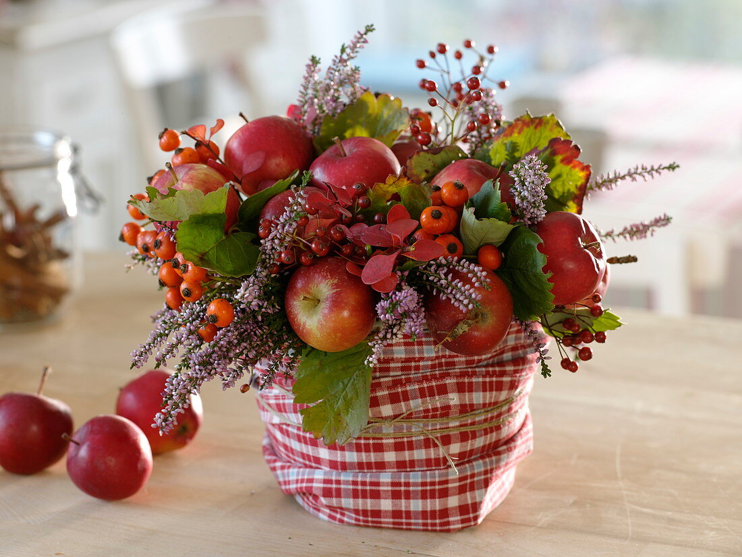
**Question:** the camera and the autumn bouquet at [380, 282] more than 50cm apart? Return a boolean.
**Answer:** true

**Question:** In this image, is the raffia twine at [423, 422] over 60cm away from the camera? Return a boolean.
**Answer:** true

**Question:** From the raffia twine at [423, 422], how far is the pink heather sprig at [332, 84] in centimeters?
**Answer:** 23.9cm

**Question:** Which object, the point at [626, 384] or the pink heather sprig at [332, 84], has more distance to the camera?
**Answer:** the point at [626, 384]

**Question:** camera to the plaid cloth at [415, 458] distance pls
I need it in centimeters.
**Answer:** 87.7cm

**Question:** What distance is the red apple at [329, 305] from the camera at in centimeters?
**Answer:** 80.0cm

**Question:** How far is the autumn bouquet at [380, 282] located from the point at [108, 440] in centimeters?
**Answer:** 26.4cm

**Question:** Could you tell me how far apart the plaid cloth at [415, 458] and the red apple at [329, 305] really are in centimeters?
**Answer:** 14.0cm

